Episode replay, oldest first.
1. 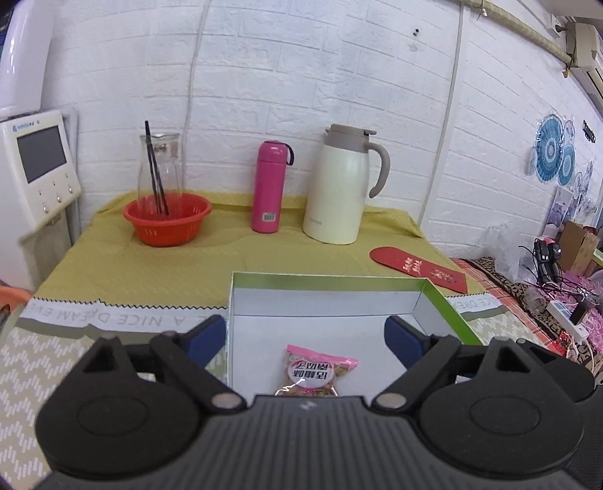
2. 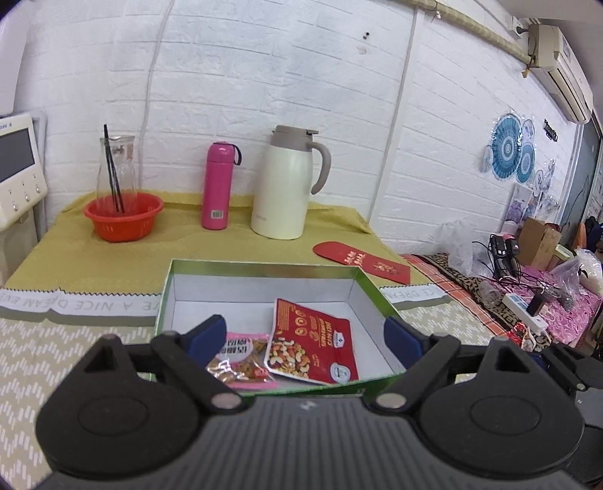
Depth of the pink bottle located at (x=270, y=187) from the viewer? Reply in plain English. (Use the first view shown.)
58.2 centimetres or so.
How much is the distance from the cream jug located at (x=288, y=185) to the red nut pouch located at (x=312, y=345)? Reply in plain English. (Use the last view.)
They're about 39.3 centimetres apart.
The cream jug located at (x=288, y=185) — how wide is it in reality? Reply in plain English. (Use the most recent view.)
Just about 14.6 centimetres.
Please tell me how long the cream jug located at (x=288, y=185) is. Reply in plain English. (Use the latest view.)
Best guess, 26.2 centimetres.
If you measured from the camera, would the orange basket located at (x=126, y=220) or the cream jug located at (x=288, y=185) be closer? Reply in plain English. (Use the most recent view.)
The closer one is the orange basket.
